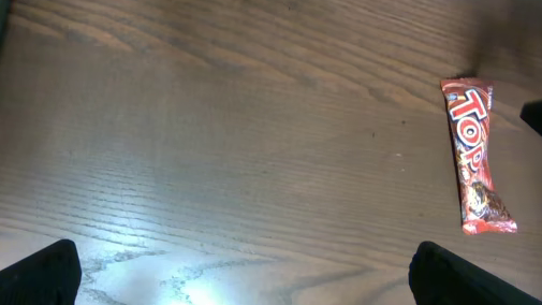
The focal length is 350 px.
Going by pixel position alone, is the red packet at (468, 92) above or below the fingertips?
above
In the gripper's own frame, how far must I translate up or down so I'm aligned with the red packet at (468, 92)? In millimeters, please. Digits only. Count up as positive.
-52
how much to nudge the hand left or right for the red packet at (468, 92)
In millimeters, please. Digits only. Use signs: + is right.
251
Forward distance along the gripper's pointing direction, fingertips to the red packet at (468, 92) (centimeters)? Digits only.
29.5
